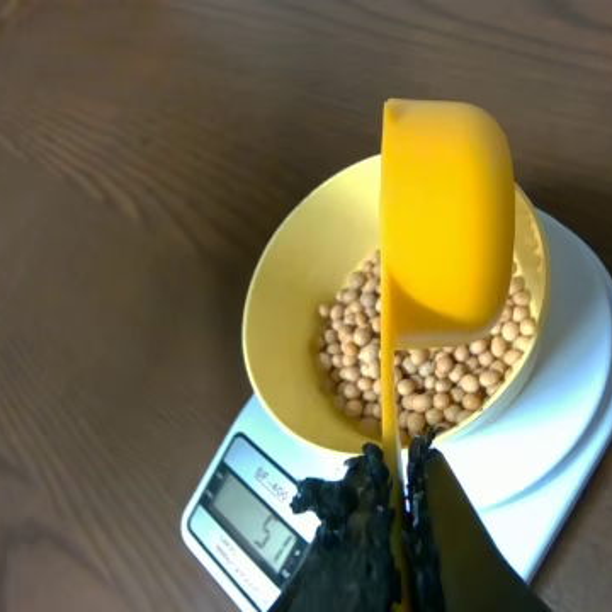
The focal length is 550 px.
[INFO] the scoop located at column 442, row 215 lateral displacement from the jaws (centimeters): right by 1.2
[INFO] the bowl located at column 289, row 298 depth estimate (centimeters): 23.5
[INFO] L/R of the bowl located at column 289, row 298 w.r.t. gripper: left
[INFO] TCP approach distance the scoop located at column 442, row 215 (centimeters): 3.6
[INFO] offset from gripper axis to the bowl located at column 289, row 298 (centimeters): left by 4.0 / down by 2.4
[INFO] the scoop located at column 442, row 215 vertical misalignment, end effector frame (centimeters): up by 4.1
